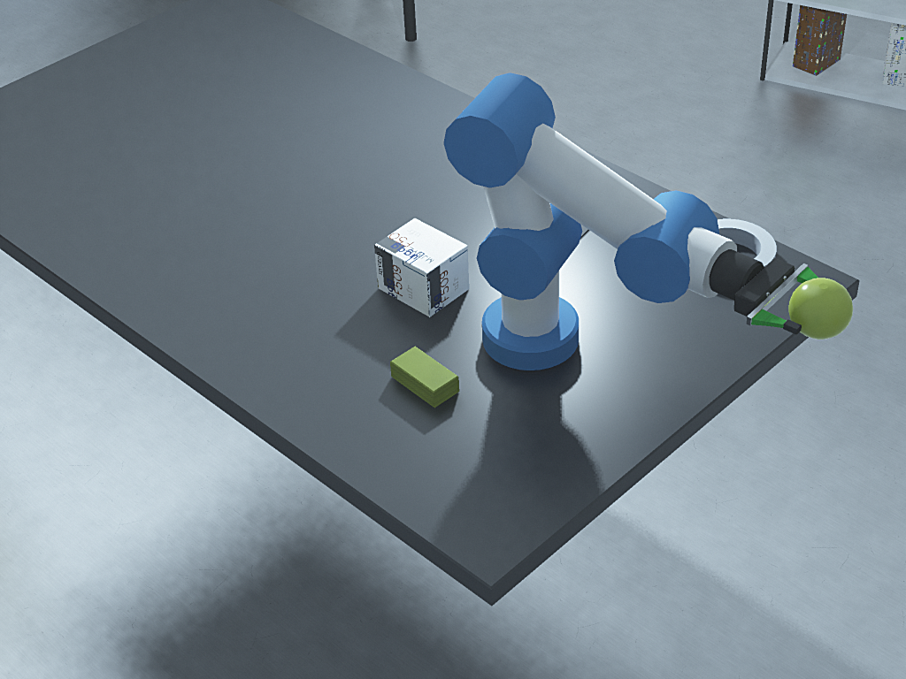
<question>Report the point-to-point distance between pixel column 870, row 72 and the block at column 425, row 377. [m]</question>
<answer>2.03</answer>
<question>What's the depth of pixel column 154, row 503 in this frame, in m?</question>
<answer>2.44</answer>
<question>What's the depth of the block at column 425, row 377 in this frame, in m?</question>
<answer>1.71</answer>
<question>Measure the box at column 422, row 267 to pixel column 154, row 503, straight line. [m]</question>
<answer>0.87</answer>
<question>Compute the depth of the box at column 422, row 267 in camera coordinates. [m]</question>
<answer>1.79</answer>
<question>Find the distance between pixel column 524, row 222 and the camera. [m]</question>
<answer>1.64</answer>
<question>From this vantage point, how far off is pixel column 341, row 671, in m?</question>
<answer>2.17</answer>
